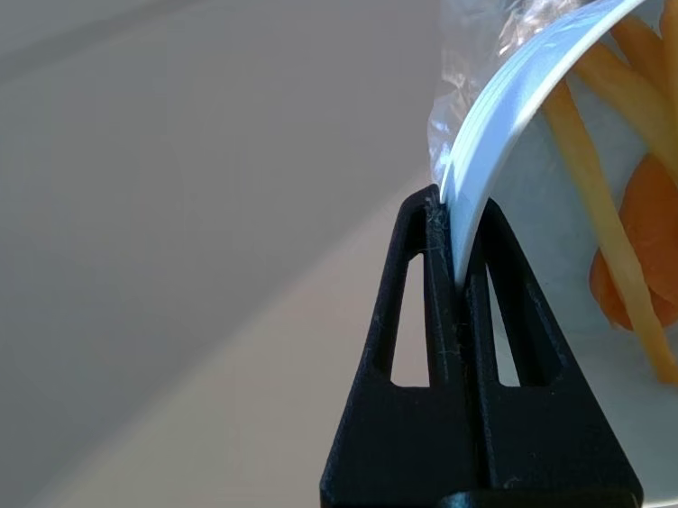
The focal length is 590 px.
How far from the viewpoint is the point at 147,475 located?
290mm

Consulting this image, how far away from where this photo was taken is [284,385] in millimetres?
316

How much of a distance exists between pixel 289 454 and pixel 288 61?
9.96 inches

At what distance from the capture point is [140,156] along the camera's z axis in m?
0.353

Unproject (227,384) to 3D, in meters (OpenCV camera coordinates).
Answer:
(-0.056, 0.067, 0.312)

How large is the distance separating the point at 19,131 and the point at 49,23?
79mm

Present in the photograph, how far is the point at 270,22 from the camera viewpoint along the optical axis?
1.356 ft

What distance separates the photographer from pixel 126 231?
33.4cm

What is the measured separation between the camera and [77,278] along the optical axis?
0.319 m

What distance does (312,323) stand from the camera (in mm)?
332

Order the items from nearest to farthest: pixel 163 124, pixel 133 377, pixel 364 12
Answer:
pixel 133 377
pixel 163 124
pixel 364 12

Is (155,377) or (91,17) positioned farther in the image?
(91,17)

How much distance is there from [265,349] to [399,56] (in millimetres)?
237

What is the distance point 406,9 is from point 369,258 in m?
0.217

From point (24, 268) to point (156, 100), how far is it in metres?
0.125

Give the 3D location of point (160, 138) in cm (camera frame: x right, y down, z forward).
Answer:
(-10.5, -6.9, 36.0)

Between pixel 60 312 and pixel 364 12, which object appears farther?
pixel 364 12

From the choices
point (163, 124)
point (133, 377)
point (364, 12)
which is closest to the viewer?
point (133, 377)

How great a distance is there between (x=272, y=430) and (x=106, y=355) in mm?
91

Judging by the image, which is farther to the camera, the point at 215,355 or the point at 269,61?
the point at 269,61

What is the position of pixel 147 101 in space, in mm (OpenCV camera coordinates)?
(-116, -94, 368)

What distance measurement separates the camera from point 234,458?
11.73 inches

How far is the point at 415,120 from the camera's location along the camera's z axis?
0.405 metres
